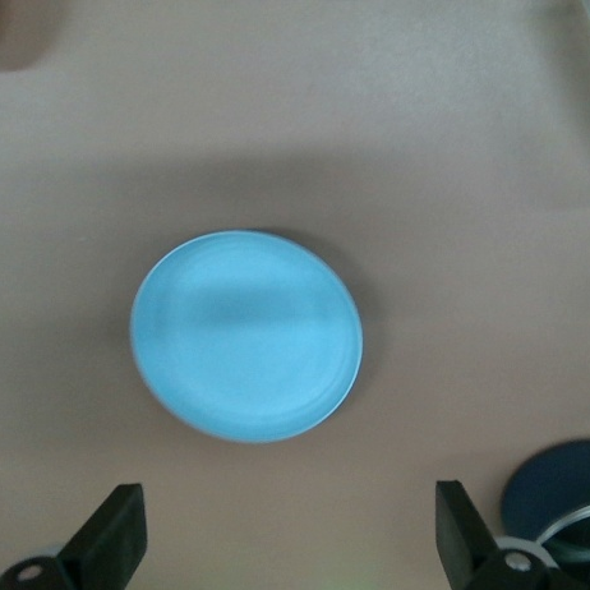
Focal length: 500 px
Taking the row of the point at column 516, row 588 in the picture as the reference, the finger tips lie above it.
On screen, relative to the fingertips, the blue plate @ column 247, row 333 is higher.
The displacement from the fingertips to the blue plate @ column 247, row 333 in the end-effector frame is 6 centimeters to the left, 0 centimeters up and 28 centimeters forward.
